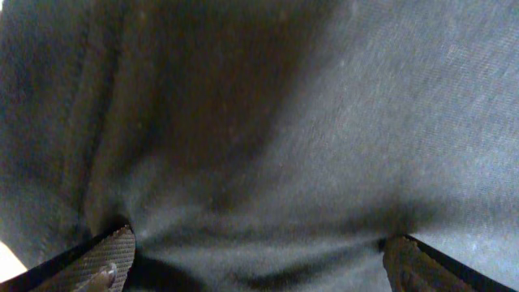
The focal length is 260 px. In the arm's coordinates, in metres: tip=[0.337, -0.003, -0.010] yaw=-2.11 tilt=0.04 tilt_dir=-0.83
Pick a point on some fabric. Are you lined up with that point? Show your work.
Fabric: at (289, 130)
Where the gripper would land: (257, 239)
Gap right in the image ≈ 0.009 m
Gap up in the image ≈ 0.041 m
Image right, in the arm's axes = (cos(yaw), sin(yaw)) = (cos(-2.11), sin(-2.11)) = (-0.513, -0.858)
Image up, in the arm's axes = (-sin(yaw), cos(yaw)) = (0.858, -0.513)
Move = gap right * image right + gap up * image up = 0.009 * (-0.513, -0.858) + 0.041 * (0.858, -0.513) = (0.031, -0.029) m
Goal = tip + move = (0.337, -0.003) + (0.031, -0.029) = (0.368, -0.032) m
Distance to move = sqrt(0.031^2 + (-0.029)^2) = 0.042 m
Lined up (within 0.02 m)? 0.042 >= 0.02, so no
